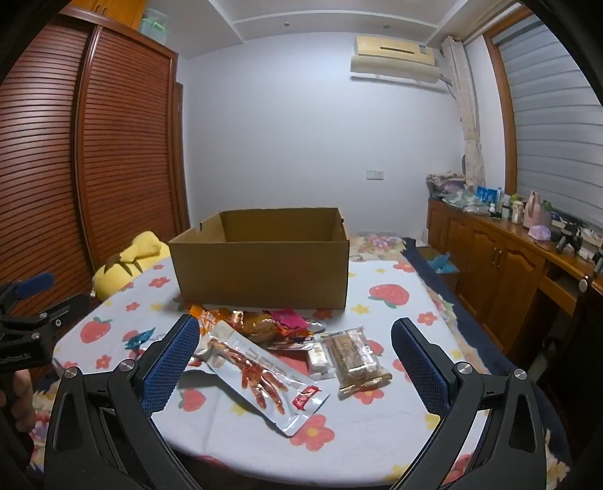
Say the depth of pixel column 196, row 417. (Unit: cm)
18.6 centimeters.
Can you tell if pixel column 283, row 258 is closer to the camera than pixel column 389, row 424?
No.
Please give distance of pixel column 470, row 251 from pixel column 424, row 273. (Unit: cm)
65.1 centimeters.
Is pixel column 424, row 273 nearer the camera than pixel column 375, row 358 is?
No.
